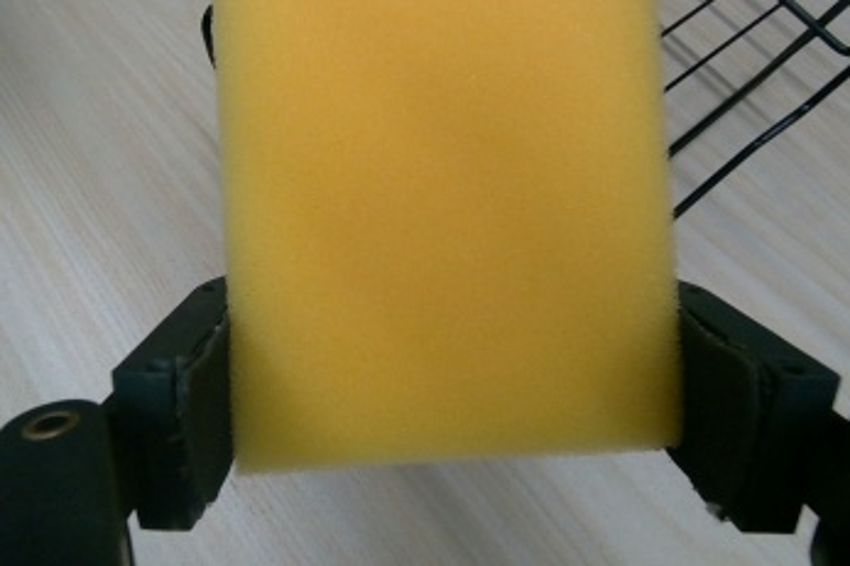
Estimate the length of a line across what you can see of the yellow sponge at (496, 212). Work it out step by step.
Actual size ≈ 6.7 cm
Edges: (227, 225), (667, 204)
Size in pixels = √((667 − 227)² + (225 − 204)²) = 441 px
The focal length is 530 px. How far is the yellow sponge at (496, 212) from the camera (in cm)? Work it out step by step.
Distance from the camera = focal length × actual size / size in pixels = 530 × 6.7 / 441 = 8.1 cm
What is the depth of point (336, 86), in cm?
8.0
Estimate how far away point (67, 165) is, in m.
0.215
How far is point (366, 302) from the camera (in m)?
0.079
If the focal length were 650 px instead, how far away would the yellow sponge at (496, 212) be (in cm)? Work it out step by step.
Distance from the camera = focal length × actual size / size in pixels = 650 × 6.7 / 441 = 9.9 cm
